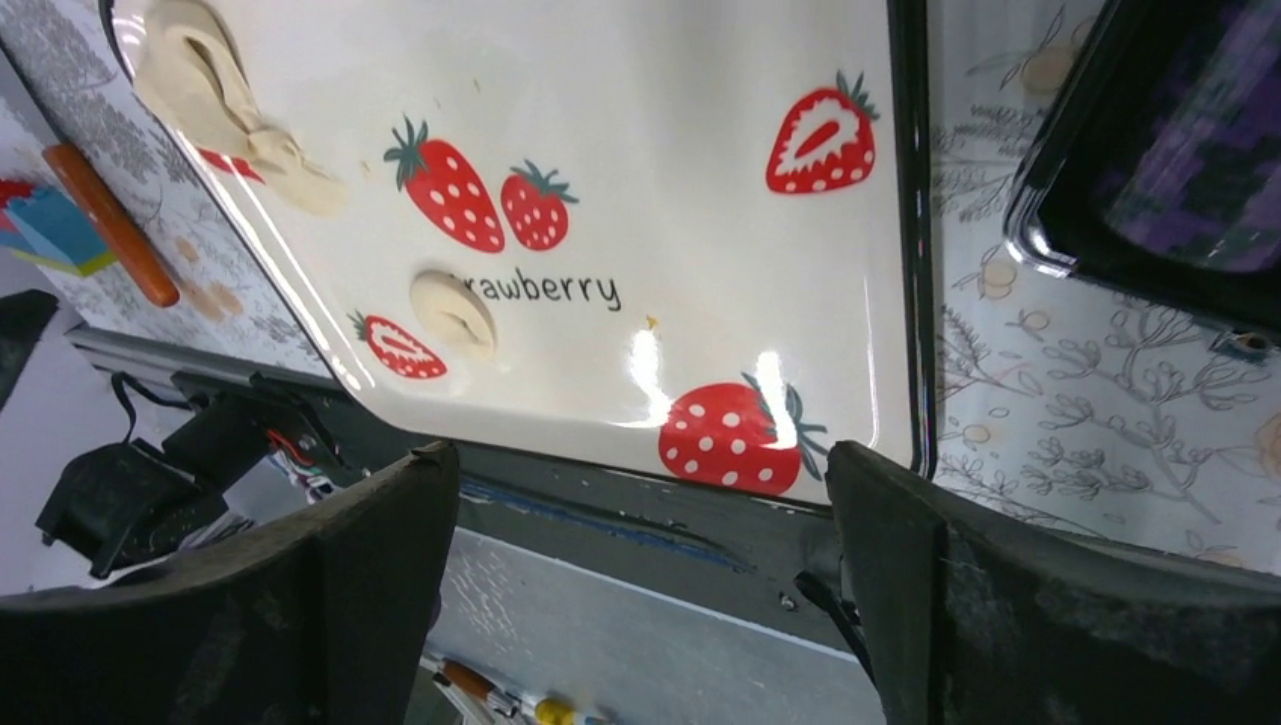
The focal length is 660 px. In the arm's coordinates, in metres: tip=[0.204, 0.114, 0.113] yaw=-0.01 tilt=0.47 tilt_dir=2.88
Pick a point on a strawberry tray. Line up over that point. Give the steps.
Strawberry tray: at (576, 203)
Where the gripper would land: (787, 225)
Error right in the picture ≈ -0.084 m
Error up in the picture ≈ -0.012 m, after correcting for the viewing angle (in raw pixels, the point is above the landing spot)
Picture right, in the arm's axes = (cos(yaw), sin(yaw)) = (cos(-0.01), sin(-0.01)) = (1.000, -0.010)
Picture up, in the arm's axes = (-sin(yaw), cos(yaw)) = (0.010, 1.000)
Move = error right × picture right + error up × picture up = -0.084 × (1.000, -0.010) + (-0.012) × (0.010, 1.000) = (-0.084, -0.011) m
Goal = tip + move = (0.204, 0.114) + (-0.084, -0.011) = (0.120, 0.103) m
Length of the move = √((-0.084)² + (-0.011)²) = 0.085 m
Lined up to begin with (within 0.02 m)? 0.085 ≥ 0.02, so no
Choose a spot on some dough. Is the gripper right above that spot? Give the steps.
Dough: at (450, 313)
Where the gripper would land: (787, 225)
Error right in the picture ≈ -0.166 m
Error up in the picture ≈ -0.094 m
Picture right, in the arm's axes = (cos(yaw), sin(yaw)) = (cos(-0.01), sin(-0.01)) = (1.000, -0.010)
Picture up, in the arm's axes = (-sin(yaw), cos(yaw)) = (0.010, 1.000)
Move = error right × picture right + error up × picture up = -0.166 × (1.000, -0.010) + (-0.094) × (0.010, 1.000) = (-0.167, -0.092) m
Goal = tip + move = (0.204, 0.114) + (-0.167, -0.092) = (0.037, 0.022) m
Length of the move = √((-0.167)² + (-0.092)²) = 0.191 m
Lined up (within 0.02 m)? 0.191 ≥ 0.02, so no
